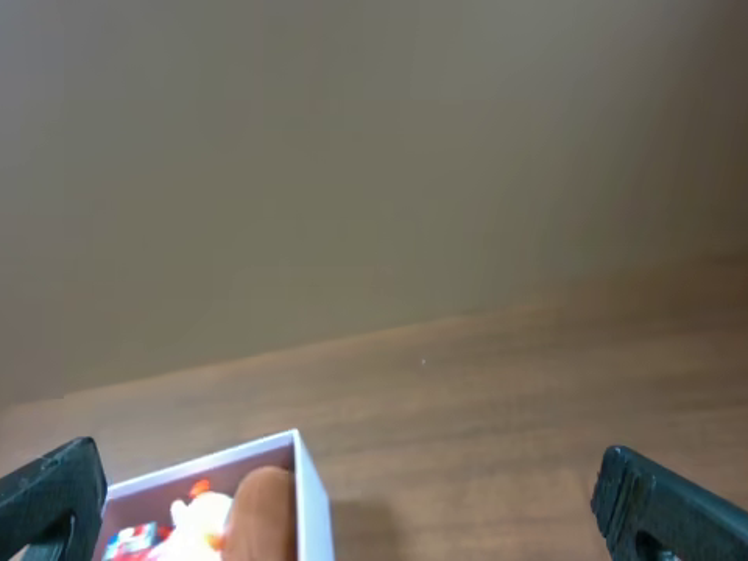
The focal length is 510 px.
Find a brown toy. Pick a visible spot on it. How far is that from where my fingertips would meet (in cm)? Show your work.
Where the fingertips would meet: pixel (357, 464), depth ≈ 9.5 cm
Brown toy: pixel (261, 535), depth ≈ 36.6 cm
Ahead = object depth - fingertip depth = 36.6 - 9.5 = 27.1 cm
Right of the fingertips ≈ -7.0 cm
Down from the fingertips ≈ 15.1 cm
Distance = √(ahead² + right² + down²) = √(27.1² + (-7.0)² + 15.1²) = 31.8 cm
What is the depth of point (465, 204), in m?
0.626
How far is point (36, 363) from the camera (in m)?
0.802
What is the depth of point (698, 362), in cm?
49.7
